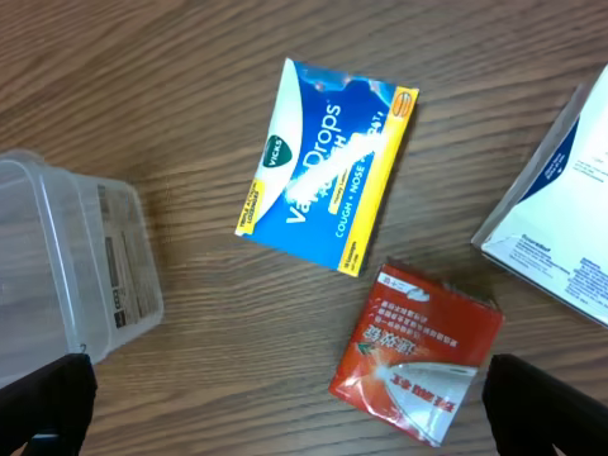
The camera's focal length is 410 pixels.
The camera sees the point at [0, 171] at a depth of 0.249 m.
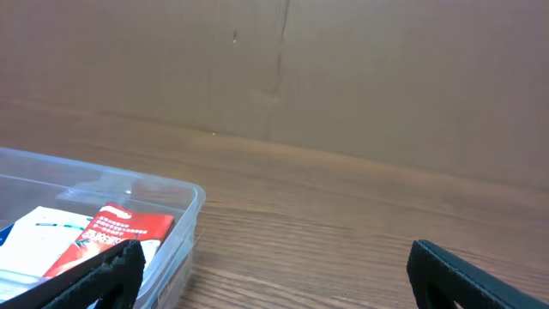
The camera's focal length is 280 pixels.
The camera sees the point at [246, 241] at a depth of 0.356 m.
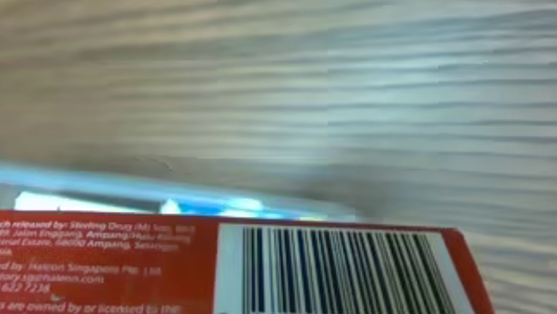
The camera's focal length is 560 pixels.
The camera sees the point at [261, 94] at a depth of 0.323 m.
